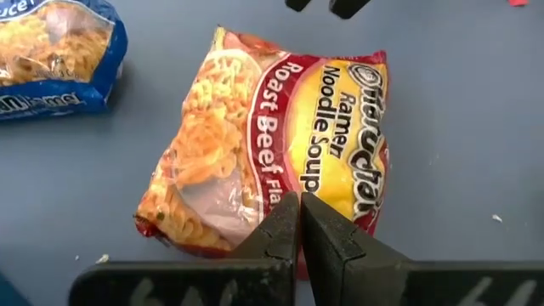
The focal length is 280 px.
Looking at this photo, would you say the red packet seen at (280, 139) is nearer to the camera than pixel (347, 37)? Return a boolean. true
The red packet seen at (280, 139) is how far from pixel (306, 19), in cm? approx. 16.1 cm
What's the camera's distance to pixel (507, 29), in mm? approx. 227 mm
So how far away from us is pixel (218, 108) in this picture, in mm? approx. 117 mm
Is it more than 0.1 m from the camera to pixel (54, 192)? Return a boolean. true
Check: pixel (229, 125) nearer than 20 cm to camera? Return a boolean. true
